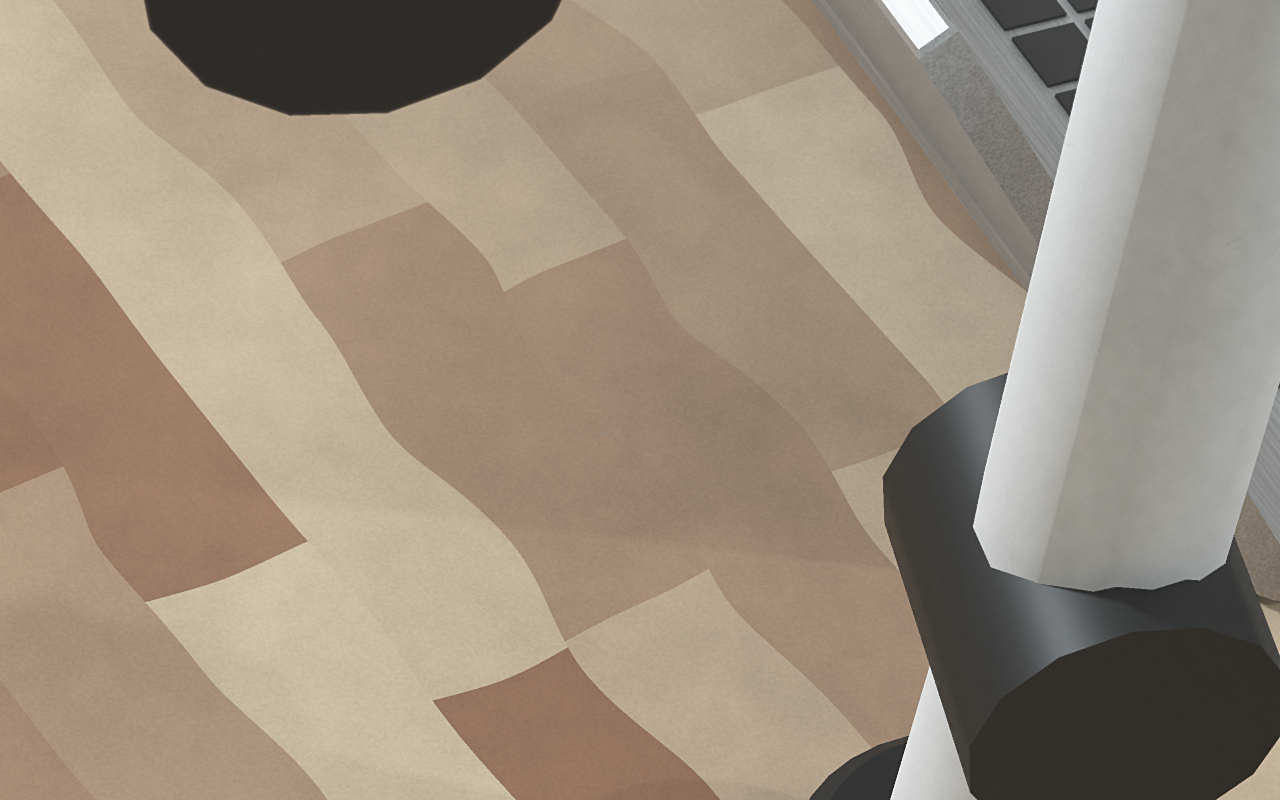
### Which one is closer to the lens, the surface at [1119, 210] or the surface at [262, 660], in this image?
a. the surface at [262, 660]
b. the surface at [1119, 210]
b

### Tell me the distance from the camera to the surface at [963, 462].
a. 40.5 cm
b. 82.1 cm
b

### Length of the straight line joining the surface at [890, 442] and the surface at [963, 462]?
a. 10.7 cm
b. 6.4 cm
c. 18.0 cm
d. 30.4 cm
c

### depth from camera for the surface at [890, 442]
a. 373.7 cm
b. 193.4 cm
c. 100.1 cm
c

